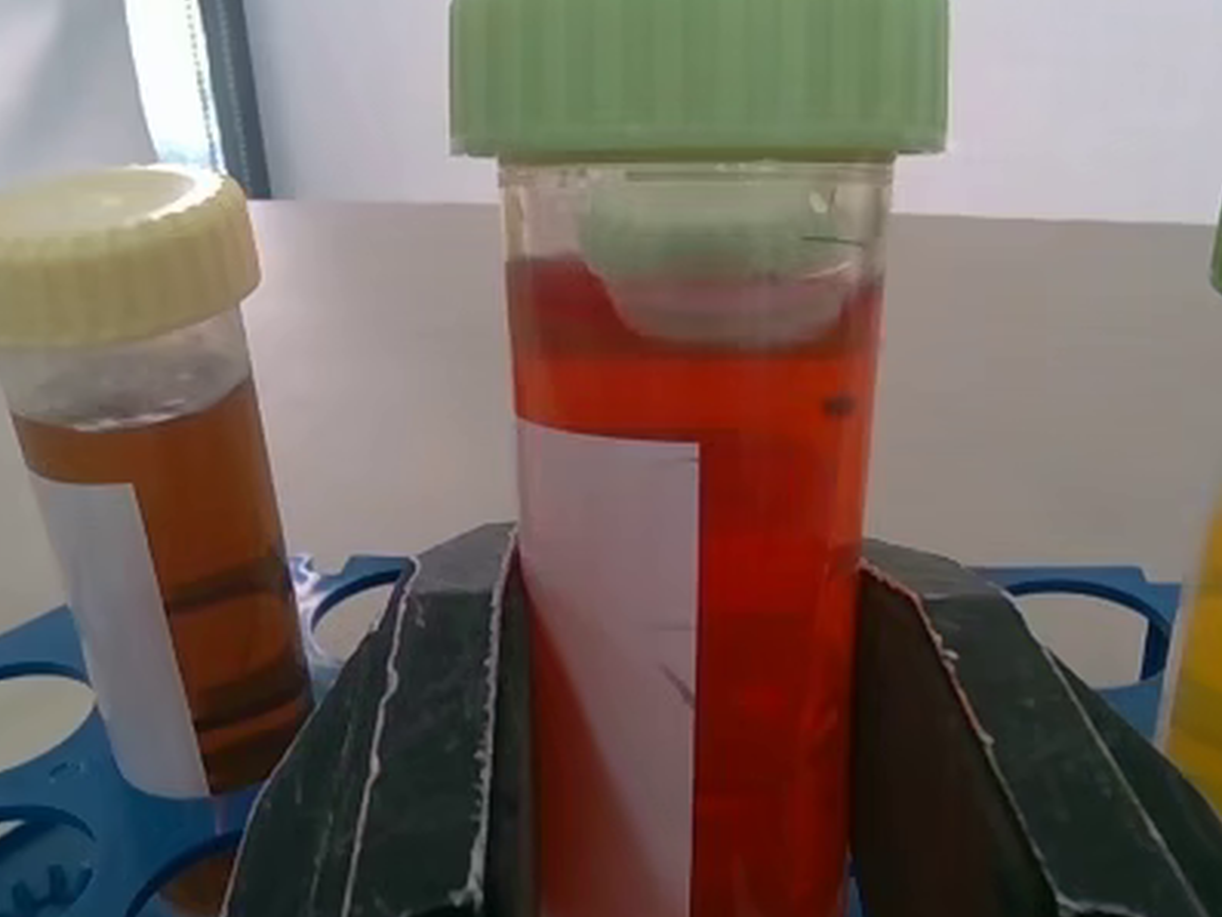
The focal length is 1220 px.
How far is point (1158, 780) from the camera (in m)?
0.064
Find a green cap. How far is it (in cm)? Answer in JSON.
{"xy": [684, 47], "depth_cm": 6.7}
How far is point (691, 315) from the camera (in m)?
0.071
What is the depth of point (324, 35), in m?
0.895
